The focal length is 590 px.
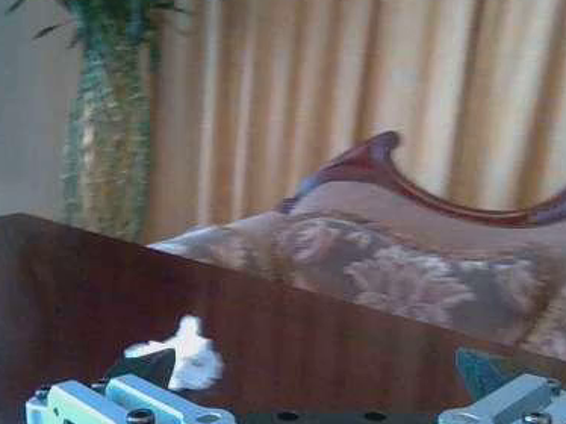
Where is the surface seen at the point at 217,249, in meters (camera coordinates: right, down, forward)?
(-0.167, 0.095, 1.522)

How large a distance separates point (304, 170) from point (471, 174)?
679 mm

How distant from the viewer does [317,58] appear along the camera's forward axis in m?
2.402

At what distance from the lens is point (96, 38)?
2036 mm

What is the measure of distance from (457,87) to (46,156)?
1.945 meters

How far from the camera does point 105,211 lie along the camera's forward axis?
7.338ft

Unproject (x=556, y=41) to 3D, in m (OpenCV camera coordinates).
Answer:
(0.914, -0.570, 1.968)

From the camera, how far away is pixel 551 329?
131.6cm

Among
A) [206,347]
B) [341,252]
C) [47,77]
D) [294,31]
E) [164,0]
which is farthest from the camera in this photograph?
[47,77]

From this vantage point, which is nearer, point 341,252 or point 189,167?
point 341,252

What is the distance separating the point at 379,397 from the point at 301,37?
7.176ft

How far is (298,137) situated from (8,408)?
7.222 ft

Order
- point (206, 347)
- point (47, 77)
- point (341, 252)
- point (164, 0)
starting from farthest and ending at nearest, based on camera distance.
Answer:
1. point (47, 77)
2. point (164, 0)
3. point (341, 252)
4. point (206, 347)

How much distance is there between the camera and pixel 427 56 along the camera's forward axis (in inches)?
86.74

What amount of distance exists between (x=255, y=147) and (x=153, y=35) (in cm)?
65.3

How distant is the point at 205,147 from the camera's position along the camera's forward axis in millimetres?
2693

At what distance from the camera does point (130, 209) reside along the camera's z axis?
2224 millimetres

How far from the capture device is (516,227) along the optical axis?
1577mm

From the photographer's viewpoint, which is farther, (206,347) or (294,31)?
(294,31)

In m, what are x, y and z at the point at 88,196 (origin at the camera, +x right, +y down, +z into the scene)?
(-0.725, -0.059, 2.219)

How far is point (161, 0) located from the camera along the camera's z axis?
2.037m

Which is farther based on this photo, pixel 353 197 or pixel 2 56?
pixel 2 56

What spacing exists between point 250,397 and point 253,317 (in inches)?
5.32
